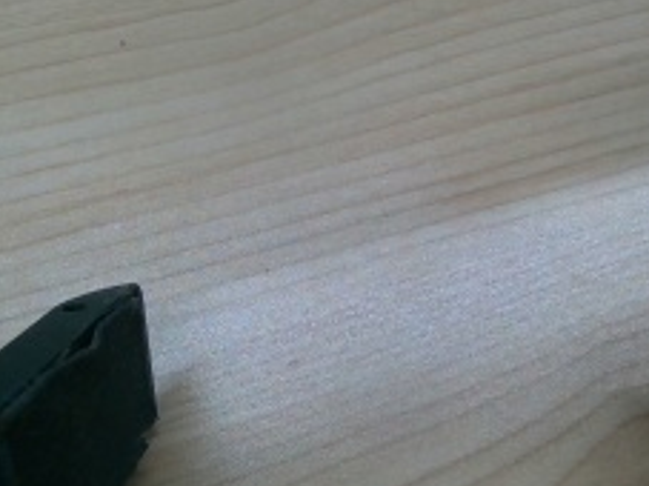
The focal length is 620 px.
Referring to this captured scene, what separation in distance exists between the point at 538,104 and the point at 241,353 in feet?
0.27

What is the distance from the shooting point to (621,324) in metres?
0.10

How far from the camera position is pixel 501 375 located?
3.98 inches

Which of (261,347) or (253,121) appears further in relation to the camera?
(253,121)

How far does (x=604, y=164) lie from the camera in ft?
0.40

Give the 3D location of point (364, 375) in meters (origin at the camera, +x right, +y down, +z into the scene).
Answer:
(0.007, 0.022, 0.102)

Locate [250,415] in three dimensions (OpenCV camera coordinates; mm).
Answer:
(-12, 28, 99)

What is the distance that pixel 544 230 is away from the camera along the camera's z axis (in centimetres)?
11.6

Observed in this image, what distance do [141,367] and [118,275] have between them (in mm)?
32

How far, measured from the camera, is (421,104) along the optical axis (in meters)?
0.13

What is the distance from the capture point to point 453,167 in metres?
0.12

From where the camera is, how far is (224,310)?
0.11 m

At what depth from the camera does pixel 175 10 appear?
15.0cm

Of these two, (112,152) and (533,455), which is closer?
(533,455)

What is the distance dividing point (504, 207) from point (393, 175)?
0.02 metres

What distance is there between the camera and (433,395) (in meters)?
0.10

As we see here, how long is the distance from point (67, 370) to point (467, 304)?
0.07 metres

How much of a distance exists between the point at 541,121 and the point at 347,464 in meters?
0.08

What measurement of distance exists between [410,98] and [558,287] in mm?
51

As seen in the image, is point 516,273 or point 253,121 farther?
point 253,121

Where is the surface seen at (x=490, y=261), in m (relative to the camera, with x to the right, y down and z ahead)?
(0.030, 0.003, 0.112)
